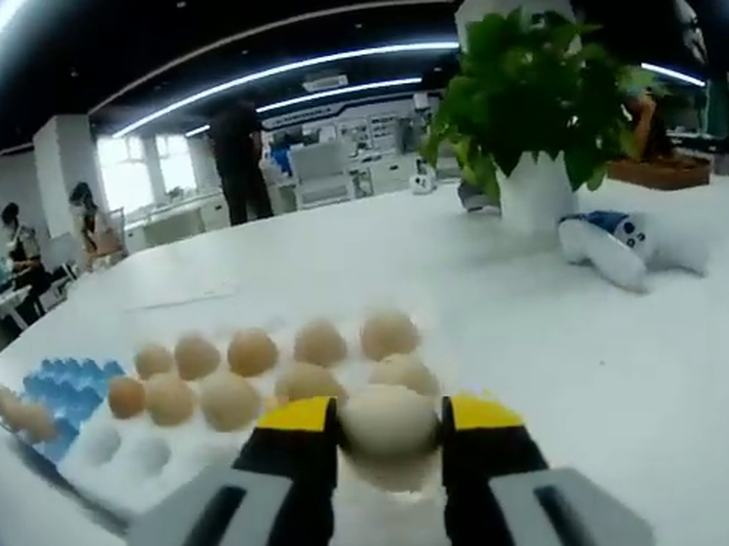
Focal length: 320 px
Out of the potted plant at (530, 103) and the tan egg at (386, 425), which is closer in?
the tan egg
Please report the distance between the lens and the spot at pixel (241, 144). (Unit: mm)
2124 mm, roughly.
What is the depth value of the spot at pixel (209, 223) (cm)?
255.4 cm, roughly.
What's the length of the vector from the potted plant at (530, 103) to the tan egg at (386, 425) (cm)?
About 37.4 cm, straight-line.
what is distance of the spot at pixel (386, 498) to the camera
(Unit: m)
Around 0.133 m.
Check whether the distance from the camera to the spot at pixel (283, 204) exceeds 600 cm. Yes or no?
no
